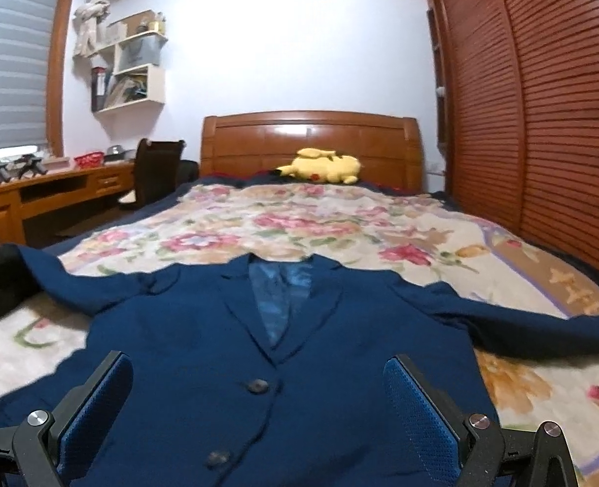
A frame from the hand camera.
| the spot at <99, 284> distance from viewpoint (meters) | 0.394 |
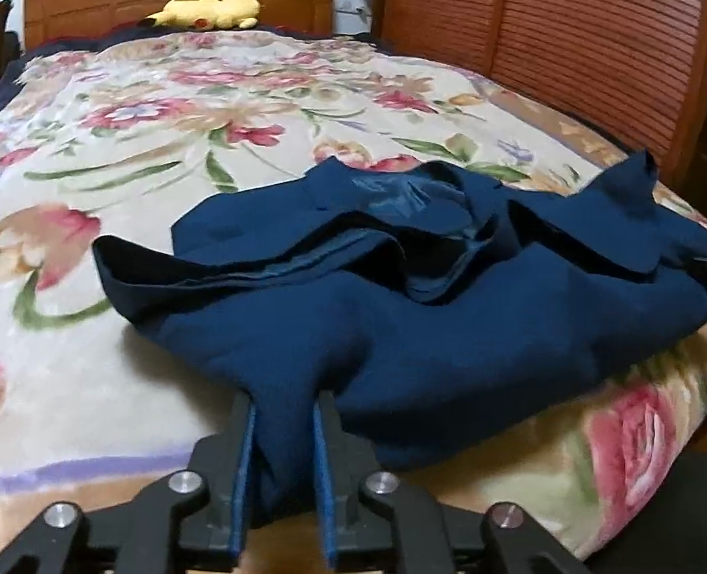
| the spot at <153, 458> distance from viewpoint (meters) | 0.160 |
